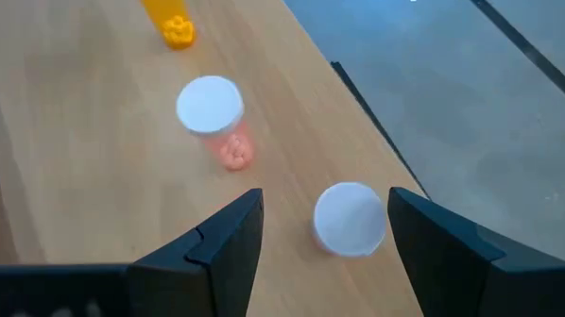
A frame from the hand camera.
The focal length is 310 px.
Question: I'm teleoperating. How do I nudge the gripper in its own frame to get to the white-capped bottle near (x=350, y=219)? (in centimetres)
Answer: Right 0.6 cm, down 0.6 cm, back 0.3 cm

